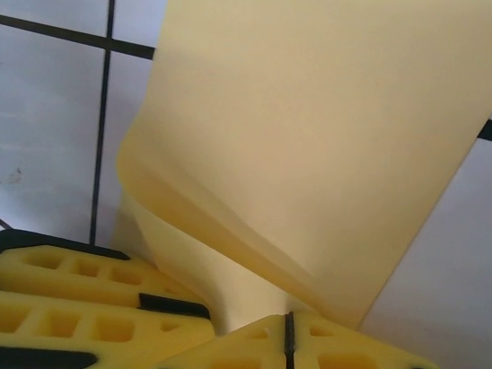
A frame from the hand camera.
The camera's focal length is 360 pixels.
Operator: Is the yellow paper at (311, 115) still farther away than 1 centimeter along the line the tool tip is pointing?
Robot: Yes.
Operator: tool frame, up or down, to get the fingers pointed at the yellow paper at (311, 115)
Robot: Up.
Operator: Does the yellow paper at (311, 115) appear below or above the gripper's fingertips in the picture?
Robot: Above.
